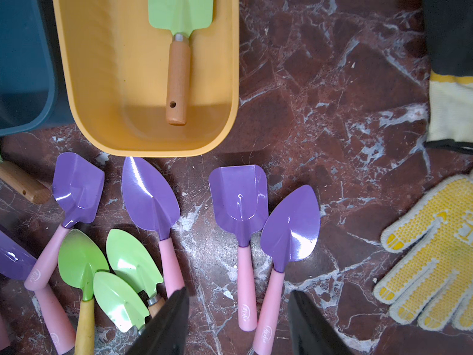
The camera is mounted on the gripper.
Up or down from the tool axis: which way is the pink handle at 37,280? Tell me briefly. Move down.
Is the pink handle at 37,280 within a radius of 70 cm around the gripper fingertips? Yes
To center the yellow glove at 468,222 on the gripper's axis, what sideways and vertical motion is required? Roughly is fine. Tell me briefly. Shift 27 cm to the right and 6 cm down.
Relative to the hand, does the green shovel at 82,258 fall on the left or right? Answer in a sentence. With respect to the fingers, the green shovel at 82,258 is located on the left.
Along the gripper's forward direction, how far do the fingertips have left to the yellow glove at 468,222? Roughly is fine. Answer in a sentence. Projected onto the approach axis, the distance from the fingertips to the yellow glove at 468,222 comes to 13 cm.
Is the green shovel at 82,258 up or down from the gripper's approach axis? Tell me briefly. Move the gripper down.
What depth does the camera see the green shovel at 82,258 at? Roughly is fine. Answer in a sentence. The scene depth at the green shovel at 82,258 is 30 cm.
